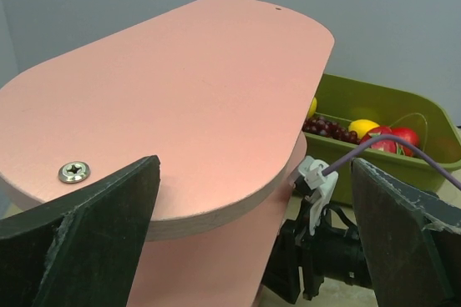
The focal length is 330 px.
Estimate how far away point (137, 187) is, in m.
0.121
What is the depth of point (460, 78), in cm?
93.0
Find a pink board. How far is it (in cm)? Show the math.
Position in the image: (205, 87)
Edge pixels: (9, 193), (324, 66)
Span in the image = sqrt((324 - 9)**2 + (193 - 66)**2) = 340 px
Actual span ~ 24.3 cm
Distance from the camera = focal length * actual span / span in the image = 330 * 24.3 / 340 = 23.6 cm
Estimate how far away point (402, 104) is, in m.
0.772
